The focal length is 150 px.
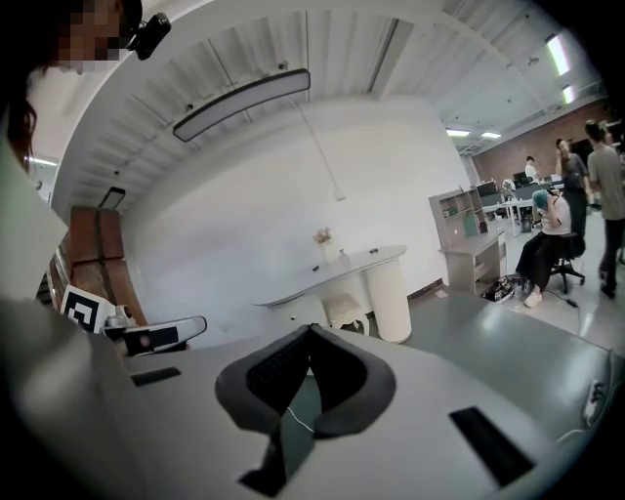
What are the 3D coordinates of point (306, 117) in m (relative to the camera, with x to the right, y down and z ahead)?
(-0.069, -1.476, 1.298)

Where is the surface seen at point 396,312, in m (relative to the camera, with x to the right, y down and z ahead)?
(0.627, 0.455, 0.966)

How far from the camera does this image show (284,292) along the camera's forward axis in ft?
3.01

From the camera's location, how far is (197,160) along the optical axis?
4.386 ft

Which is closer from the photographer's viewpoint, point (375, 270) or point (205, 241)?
point (375, 270)

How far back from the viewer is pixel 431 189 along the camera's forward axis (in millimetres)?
1340

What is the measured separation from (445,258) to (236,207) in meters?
2.39

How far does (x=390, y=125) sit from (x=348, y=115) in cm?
50.5

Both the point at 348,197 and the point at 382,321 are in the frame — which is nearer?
the point at 382,321

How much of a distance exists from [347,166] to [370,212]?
1.697ft

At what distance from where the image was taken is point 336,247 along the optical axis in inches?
54.91

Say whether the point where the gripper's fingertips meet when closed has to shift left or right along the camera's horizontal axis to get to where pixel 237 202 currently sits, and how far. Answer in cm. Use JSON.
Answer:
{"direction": "left", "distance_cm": 75.1}

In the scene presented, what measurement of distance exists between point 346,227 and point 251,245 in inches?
36.99

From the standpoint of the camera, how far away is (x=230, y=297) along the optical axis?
56.51 inches

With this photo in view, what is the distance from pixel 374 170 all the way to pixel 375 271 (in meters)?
1.05

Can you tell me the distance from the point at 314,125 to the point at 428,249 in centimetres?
182.4

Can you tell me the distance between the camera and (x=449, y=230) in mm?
1276

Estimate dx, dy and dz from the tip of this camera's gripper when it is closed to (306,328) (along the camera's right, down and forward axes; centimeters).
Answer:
(0.2, 0.6, 0.0)

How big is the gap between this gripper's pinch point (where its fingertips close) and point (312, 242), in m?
1.29

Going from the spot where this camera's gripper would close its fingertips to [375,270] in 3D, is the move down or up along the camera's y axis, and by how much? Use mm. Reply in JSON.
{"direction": "down", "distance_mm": 76}

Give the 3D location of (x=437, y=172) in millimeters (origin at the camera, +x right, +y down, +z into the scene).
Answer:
(1496, -947, 1322)

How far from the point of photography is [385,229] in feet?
4.52

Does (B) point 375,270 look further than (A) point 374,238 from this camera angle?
No

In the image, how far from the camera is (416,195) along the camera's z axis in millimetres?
1348

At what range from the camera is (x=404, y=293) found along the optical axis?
981 mm
